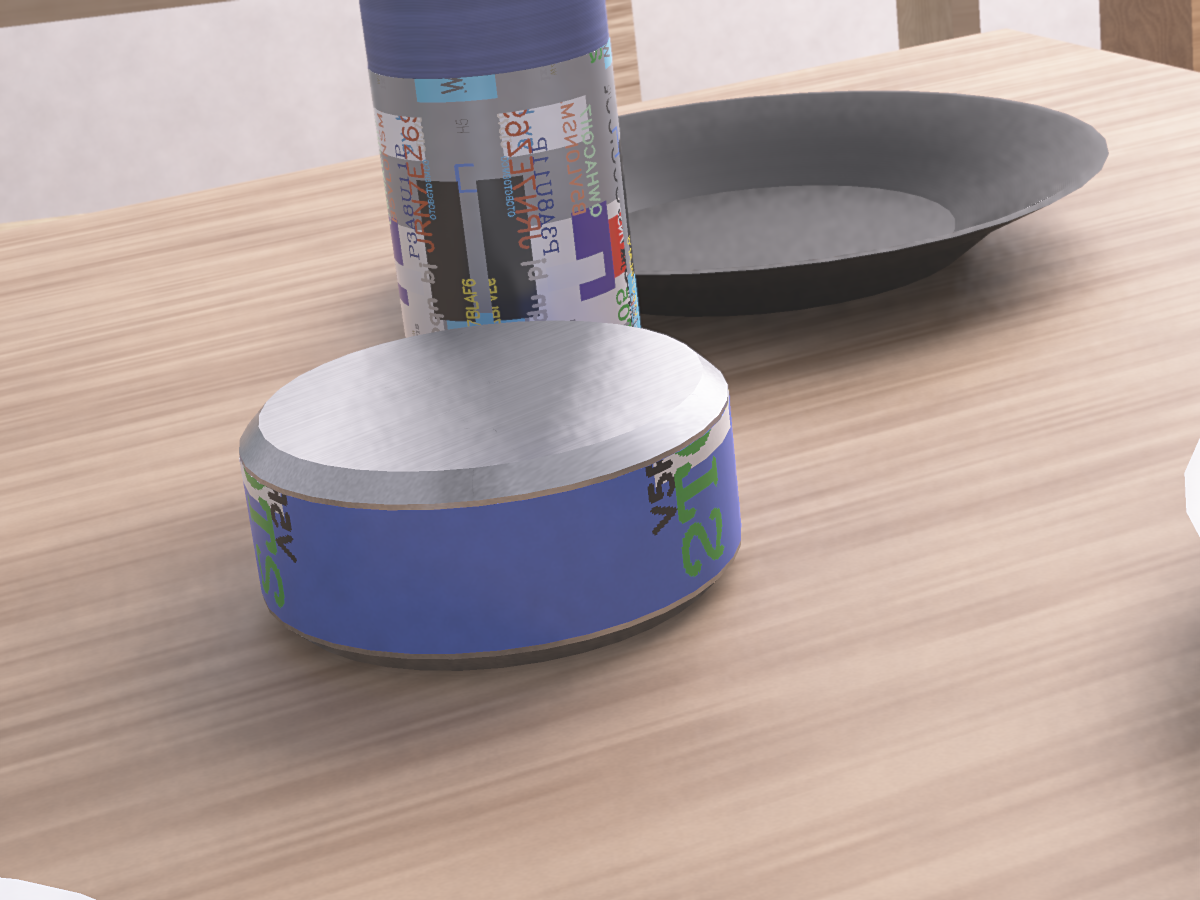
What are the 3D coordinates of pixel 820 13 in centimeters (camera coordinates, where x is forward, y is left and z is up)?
(306.1, -27.2, 53.9)

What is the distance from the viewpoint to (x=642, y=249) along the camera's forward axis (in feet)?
2.023

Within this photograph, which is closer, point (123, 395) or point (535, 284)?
point (535, 284)

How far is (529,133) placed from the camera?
471mm

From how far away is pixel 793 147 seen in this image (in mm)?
671

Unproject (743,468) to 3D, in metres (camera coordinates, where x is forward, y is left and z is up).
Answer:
(0.477, -0.028, -0.004)

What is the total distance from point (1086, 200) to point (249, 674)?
0.301m

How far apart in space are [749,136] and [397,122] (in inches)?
8.50

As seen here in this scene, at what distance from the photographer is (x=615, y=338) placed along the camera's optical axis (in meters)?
0.447

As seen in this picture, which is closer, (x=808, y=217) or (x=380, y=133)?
(x=380, y=133)

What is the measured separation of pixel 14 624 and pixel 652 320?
0.609 ft

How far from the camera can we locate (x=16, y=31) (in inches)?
118.67

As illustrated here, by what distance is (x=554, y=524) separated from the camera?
39.3 cm

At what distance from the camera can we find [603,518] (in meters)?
0.396

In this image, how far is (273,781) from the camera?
0.375m

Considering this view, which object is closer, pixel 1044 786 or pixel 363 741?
pixel 1044 786

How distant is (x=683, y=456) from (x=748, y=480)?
6.8cm
